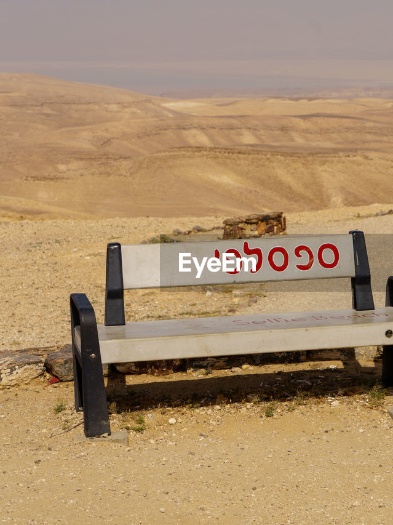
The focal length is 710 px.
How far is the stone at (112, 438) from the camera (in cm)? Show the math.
Opposite edges: (76, 437), (128, 440)
True size: about 28.8 cm
Size in pixels = sqrt((128 - 76)^2 + (440 - 437)^2) = 52 px
Depth = focal length * true size / size in pixels = 710 * 28.8 / 52 = 393.2 cm
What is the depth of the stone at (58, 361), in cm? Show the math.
Opposite edges: (67, 346), (67, 381)
True size: about 24.6 cm
Size in pixels = 381 - 346 = 35 px
Depth = focal length * true size / size in pixels = 710 * 24.6 / 35 = 499.0 cm
